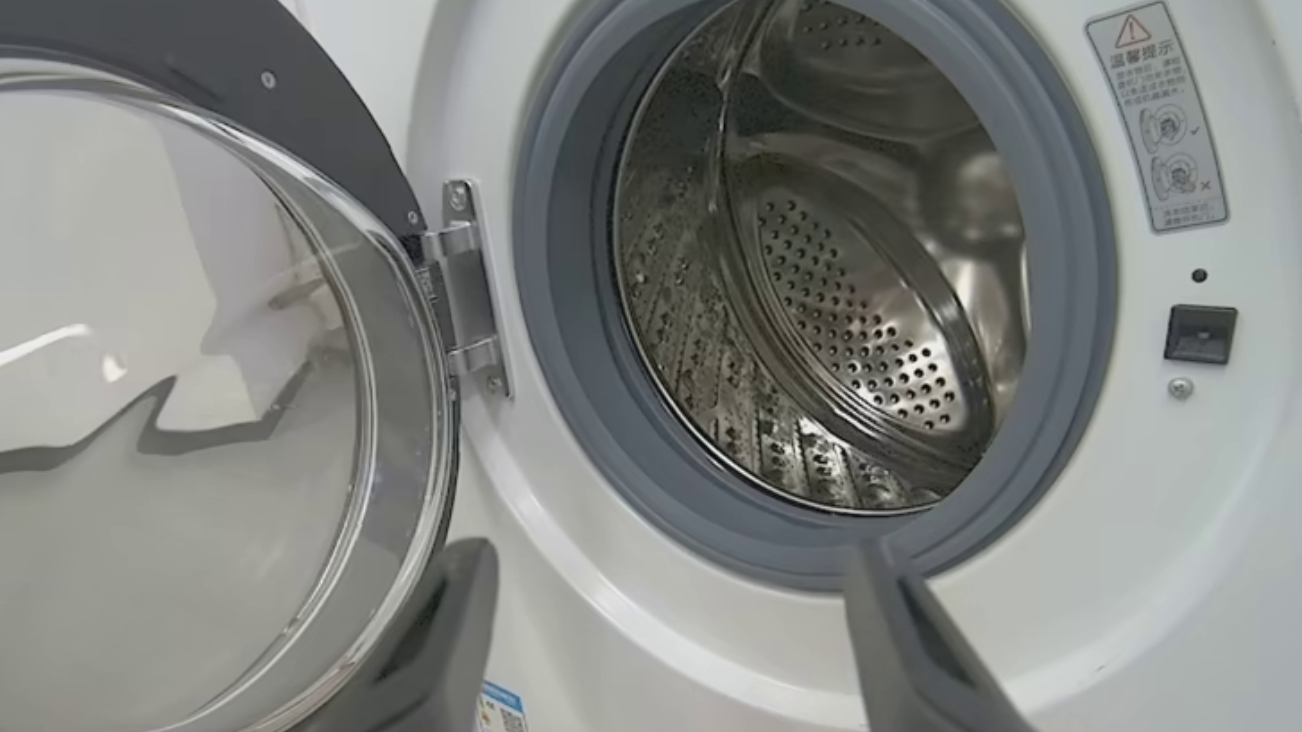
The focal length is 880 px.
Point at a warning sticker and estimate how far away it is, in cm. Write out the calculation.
Location: (1159, 117)
Edges: (1125, 10), (1197, 226)
Size in pixels = √((1197 − 1125)² + (226 − 10)²) = 228 px
Actual size ≈ 8.0 cm
Distance from the camera = focal length × actual size / size in pixels = 880 × 8.0 / 228 = 30.9 cm
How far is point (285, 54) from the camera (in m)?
0.44
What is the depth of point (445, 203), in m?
0.53
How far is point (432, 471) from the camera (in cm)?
53.3
